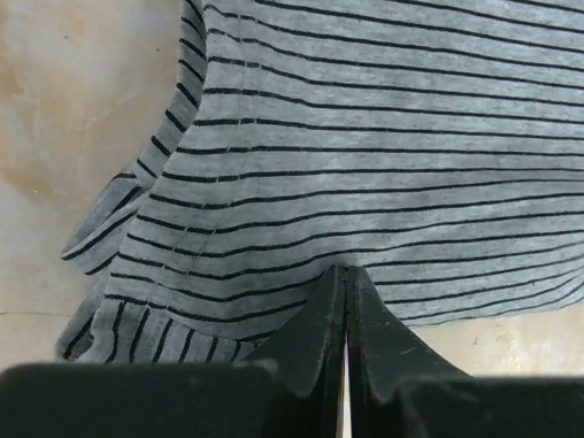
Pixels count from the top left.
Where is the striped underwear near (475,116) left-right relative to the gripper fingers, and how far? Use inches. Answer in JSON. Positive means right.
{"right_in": 1.6}
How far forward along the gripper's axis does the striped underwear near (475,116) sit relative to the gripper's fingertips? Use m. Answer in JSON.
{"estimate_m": 0.045}
